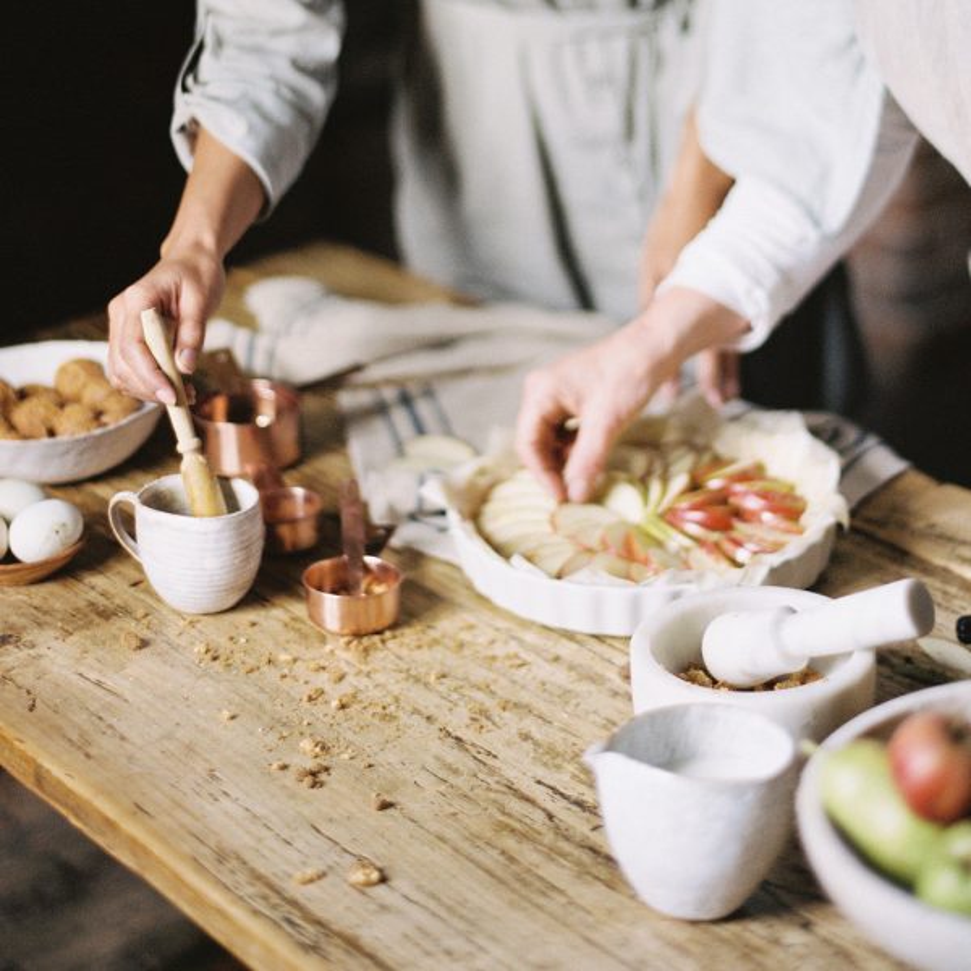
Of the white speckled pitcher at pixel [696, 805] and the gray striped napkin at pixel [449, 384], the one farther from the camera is the gray striped napkin.
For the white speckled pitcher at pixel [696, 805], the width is 0.4 ft.
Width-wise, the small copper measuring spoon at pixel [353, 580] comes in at 0.2 ft.
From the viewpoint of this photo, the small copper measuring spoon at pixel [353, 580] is 4.6 ft away.
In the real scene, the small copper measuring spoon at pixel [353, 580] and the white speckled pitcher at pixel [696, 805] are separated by 1.3 ft, point to point.
